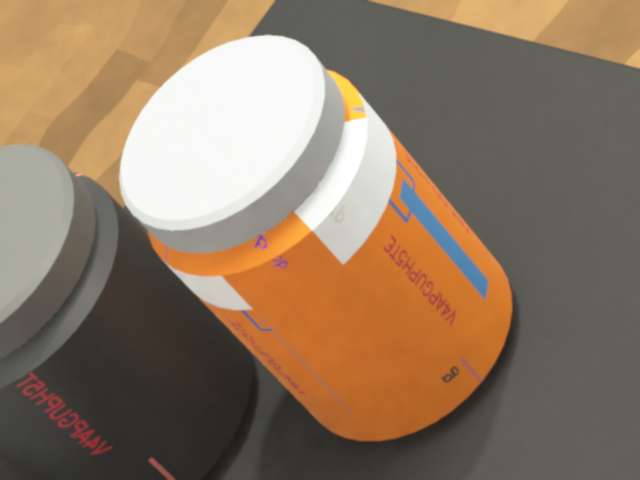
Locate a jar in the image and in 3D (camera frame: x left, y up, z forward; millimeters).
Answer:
(316, 238), at (1, 0, 696)

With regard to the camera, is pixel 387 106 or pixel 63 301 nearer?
pixel 63 301

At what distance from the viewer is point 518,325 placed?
2.508ft

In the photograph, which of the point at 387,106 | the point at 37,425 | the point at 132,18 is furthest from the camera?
the point at 132,18

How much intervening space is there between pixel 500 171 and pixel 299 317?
0.120 meters

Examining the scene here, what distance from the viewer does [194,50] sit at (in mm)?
2505

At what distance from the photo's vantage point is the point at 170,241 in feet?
2.305

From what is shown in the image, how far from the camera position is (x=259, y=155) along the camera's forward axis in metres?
0.691

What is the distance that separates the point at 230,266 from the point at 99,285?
0.194 feet

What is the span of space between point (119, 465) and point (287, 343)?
80mm

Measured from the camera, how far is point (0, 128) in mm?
2596

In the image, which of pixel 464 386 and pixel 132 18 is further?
pixel 132 18

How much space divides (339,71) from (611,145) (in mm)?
123

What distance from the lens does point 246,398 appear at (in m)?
0.796

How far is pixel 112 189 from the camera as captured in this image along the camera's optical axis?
96.27 inches

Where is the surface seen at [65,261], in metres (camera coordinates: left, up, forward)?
(0.072, -0.006, 0.736)

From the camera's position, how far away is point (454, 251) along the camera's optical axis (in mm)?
736

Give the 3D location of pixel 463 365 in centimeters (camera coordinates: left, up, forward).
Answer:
(-4.1, -3.6, 74.4)
